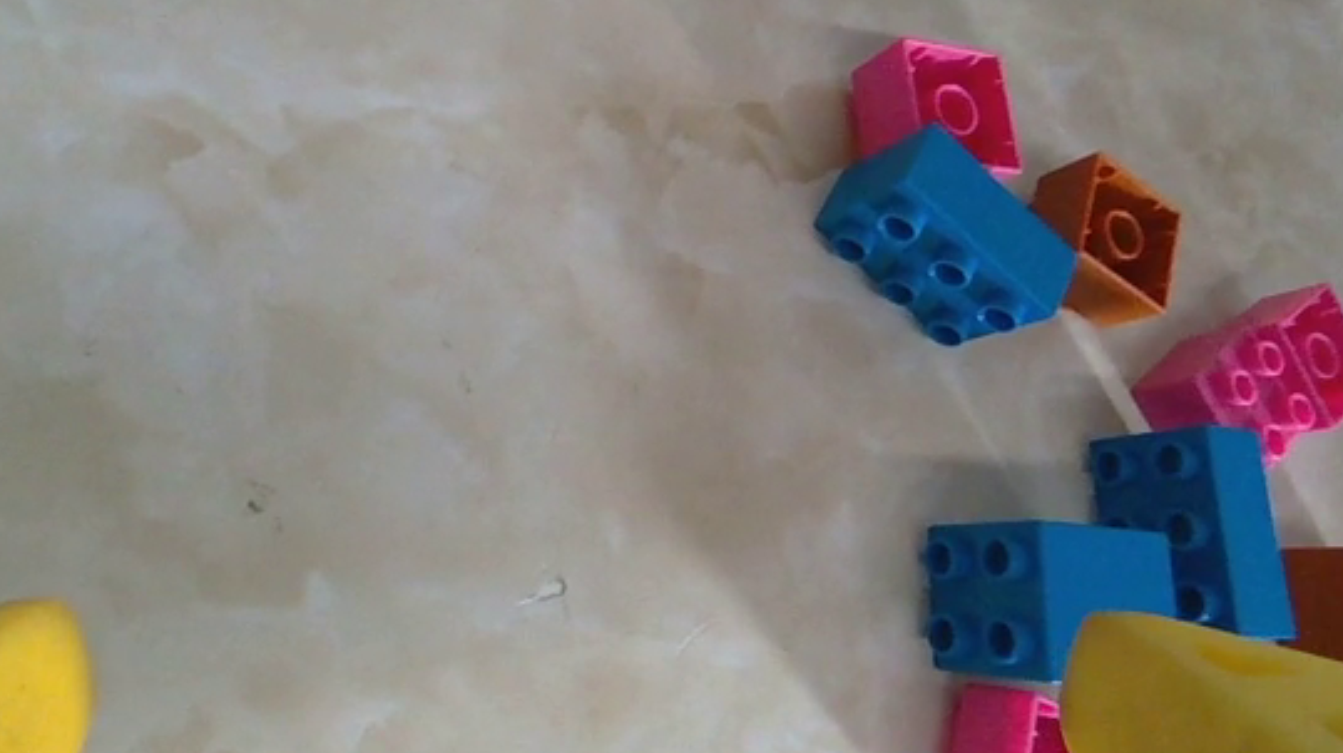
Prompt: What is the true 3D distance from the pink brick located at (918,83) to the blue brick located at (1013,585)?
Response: ~11.8 centimeters

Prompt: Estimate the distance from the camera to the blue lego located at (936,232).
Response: ~21.3 centimeters

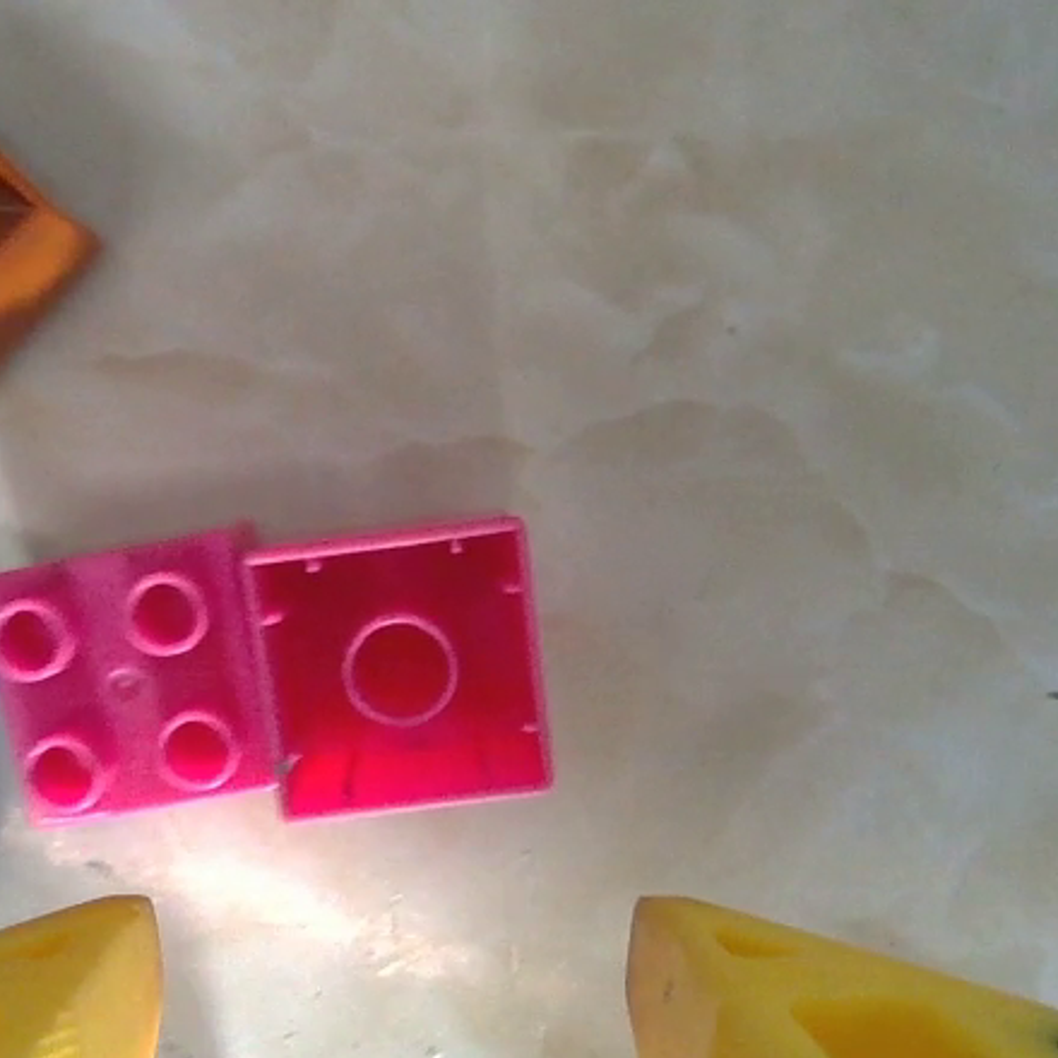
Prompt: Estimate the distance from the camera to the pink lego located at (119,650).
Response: ~11.0 centimeters

